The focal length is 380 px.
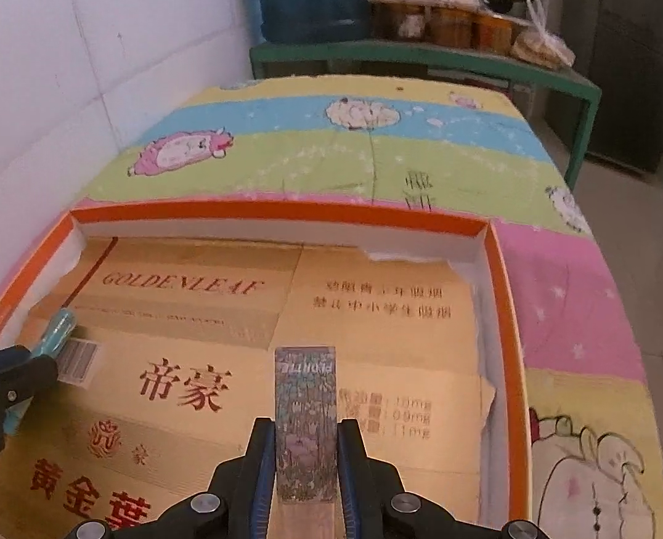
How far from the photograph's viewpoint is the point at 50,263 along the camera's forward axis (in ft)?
0.744

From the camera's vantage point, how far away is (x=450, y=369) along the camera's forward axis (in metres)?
0.168

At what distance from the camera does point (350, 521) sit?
0.068m

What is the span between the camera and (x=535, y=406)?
157 mm

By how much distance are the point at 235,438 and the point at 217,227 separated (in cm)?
14.1

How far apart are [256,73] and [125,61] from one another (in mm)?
460

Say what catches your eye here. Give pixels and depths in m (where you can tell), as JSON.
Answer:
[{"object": "teal lighter", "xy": [58, 329], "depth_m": 0.177}, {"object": "purple floral lighter", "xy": [305, 403], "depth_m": 0.114}, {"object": "dark fridge", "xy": [631, 33]}]

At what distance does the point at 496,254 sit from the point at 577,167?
2.774 ft

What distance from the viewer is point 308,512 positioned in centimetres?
11.1

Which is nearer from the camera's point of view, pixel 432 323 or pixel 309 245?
pixel 432 323

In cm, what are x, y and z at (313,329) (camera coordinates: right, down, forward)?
(-0.9, 3.0, 19.0)

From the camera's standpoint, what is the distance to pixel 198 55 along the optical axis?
0.570 m

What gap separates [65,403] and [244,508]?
15.7 cm

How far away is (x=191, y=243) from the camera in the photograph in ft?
0.814

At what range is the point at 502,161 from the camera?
336 millimetres

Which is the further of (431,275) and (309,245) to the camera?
(309,245)

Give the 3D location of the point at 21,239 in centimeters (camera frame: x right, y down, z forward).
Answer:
(-30.1, -4.4, 28.2)
